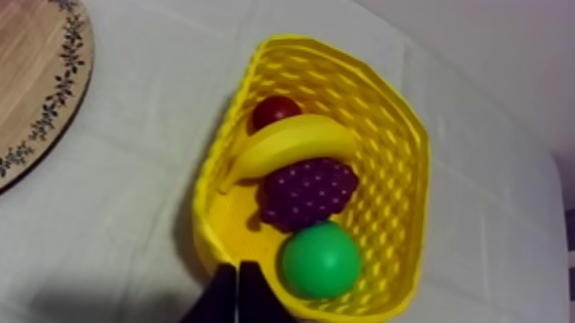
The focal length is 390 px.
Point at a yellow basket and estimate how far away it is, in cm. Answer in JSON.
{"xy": [406, 199], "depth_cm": 31.8}
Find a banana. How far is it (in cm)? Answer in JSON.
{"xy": [290, 146], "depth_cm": 31.5}
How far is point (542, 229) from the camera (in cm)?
51.9
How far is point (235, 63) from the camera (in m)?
0.394
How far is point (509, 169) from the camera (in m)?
0.524
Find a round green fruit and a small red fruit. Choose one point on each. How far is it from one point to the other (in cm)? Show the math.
Round green fruit: pixel (320, 260), depth: about 30.0 cm
Small red fruit: pixel (274, 111), depth: about 34.3 cm
Offset across the image: about 13.1 cm
Depth offset = 34.3 - 30.0 = 4.3 cm
Straight-line distance = sqrt(offset across the image^2 + depth offset^2) = sqrt(13.1^2 + 4.3^2) = 13.8 cm
